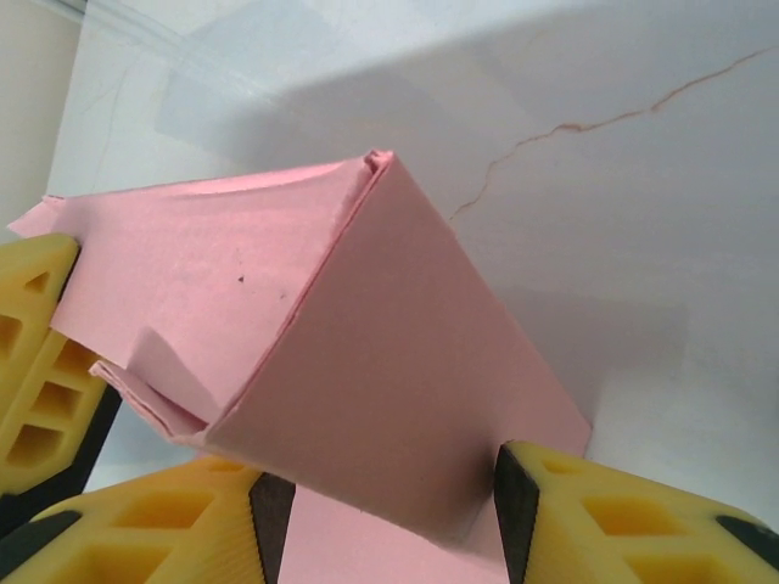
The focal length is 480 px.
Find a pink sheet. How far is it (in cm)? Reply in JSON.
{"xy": [298, 323], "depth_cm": 6.1}
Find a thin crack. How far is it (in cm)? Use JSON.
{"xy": [572, 128], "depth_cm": 14.1}
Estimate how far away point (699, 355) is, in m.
0.112
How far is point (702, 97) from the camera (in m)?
0.119
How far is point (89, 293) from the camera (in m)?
0.112
